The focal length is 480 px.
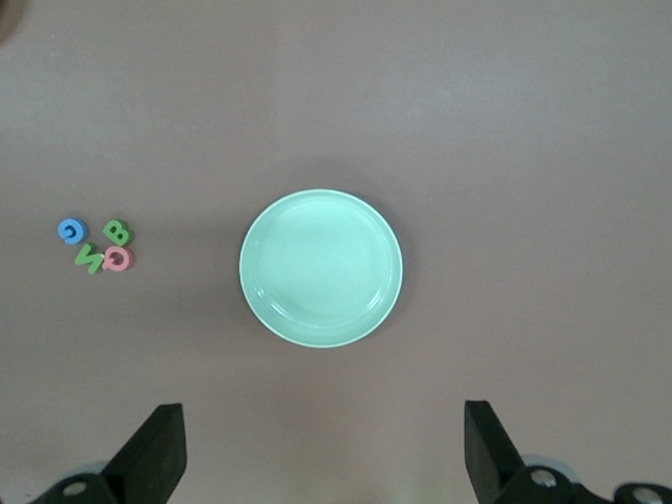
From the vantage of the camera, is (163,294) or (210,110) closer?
(210,110)

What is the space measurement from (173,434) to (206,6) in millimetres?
537

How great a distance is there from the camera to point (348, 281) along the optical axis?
600 mm

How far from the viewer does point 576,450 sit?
63.5 centimetres

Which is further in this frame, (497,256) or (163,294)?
(163,294)

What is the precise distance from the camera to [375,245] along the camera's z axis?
58.7 cm

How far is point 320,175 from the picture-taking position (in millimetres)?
580

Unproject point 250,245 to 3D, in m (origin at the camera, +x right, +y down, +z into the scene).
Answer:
(-0.103, -0.008, 0.580)

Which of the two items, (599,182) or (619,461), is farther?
(619,461)

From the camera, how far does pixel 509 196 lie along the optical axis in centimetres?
57.0

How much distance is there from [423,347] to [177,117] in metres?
0.422

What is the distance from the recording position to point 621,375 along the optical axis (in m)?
0.608

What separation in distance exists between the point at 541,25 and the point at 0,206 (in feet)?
2.290

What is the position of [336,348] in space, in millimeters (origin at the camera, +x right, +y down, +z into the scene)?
(1, 126, 625)

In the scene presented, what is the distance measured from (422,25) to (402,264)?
11.21 inches

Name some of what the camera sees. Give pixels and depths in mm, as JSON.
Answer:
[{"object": "pale mint green plate", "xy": [320, 267], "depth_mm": 599}, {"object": "blue letter", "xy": [71, 232], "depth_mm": 607}]

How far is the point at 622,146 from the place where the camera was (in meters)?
0.548

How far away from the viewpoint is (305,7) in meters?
0.540
